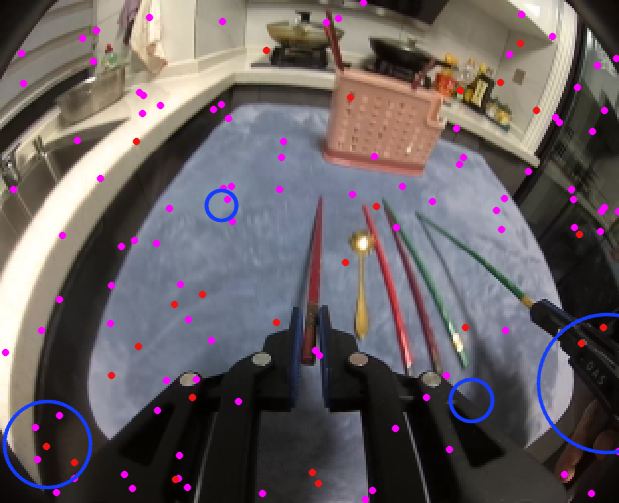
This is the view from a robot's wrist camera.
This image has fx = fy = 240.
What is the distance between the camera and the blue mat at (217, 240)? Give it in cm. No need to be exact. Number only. 25
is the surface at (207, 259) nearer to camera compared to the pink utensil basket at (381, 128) yes
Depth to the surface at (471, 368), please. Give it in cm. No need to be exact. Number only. 19
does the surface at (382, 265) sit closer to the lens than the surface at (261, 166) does yes
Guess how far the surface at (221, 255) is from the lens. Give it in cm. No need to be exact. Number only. 24
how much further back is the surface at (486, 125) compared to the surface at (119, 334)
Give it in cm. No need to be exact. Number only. 50
